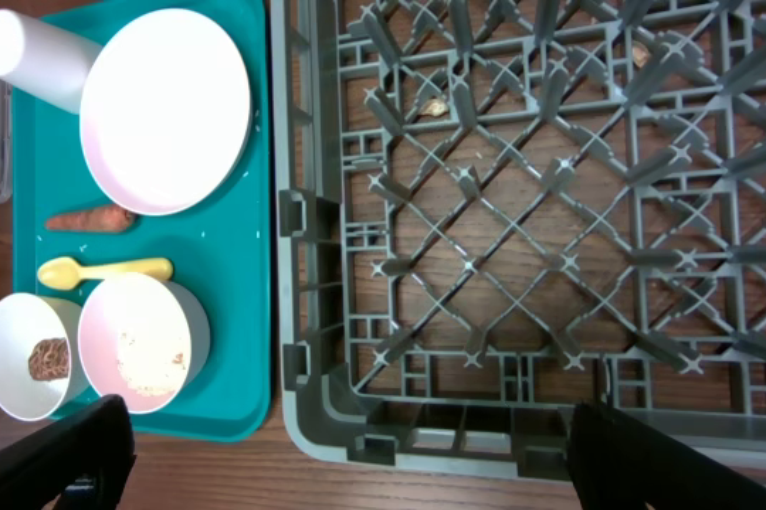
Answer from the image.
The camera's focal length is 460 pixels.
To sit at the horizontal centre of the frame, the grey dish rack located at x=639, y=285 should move left.
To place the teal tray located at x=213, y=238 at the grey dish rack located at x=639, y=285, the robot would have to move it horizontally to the right in the image.
